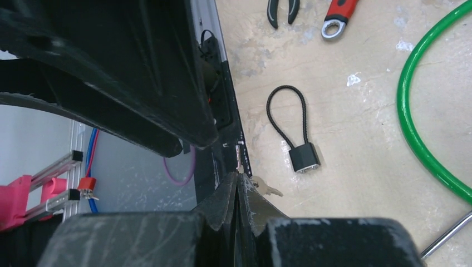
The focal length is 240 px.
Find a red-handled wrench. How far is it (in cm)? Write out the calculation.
Location: (337, 18)
Opposite edges: (326, 14), (347, 22)
Size in the image = √((347 - 326)² + (22 - 14)²) = 22 px
Physical size ≈ 3.2 cm
Depth = focal length · physical size / size in the image = 240 · 3.2 / 22 = 34.9 cm
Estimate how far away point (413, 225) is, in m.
0.252
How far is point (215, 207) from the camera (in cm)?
8.6
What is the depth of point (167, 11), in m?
0.118
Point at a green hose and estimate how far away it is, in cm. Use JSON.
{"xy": [433, 165], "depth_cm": 24.7}
